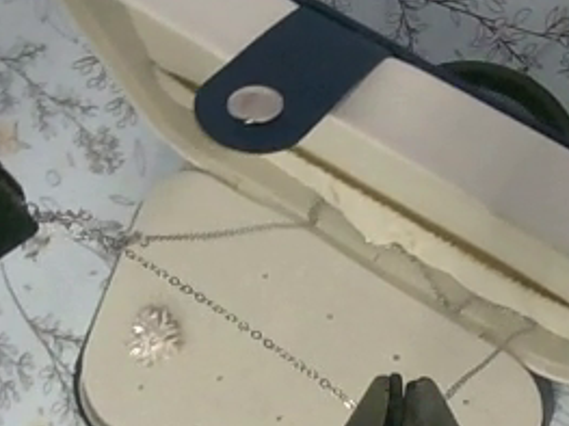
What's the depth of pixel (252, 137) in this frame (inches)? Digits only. 6.1
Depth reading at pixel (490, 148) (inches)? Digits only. 6.3
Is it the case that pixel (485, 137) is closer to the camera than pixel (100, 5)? yes
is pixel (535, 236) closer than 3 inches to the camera no
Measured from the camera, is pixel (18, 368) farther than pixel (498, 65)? yes
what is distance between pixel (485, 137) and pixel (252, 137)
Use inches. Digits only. 1.8
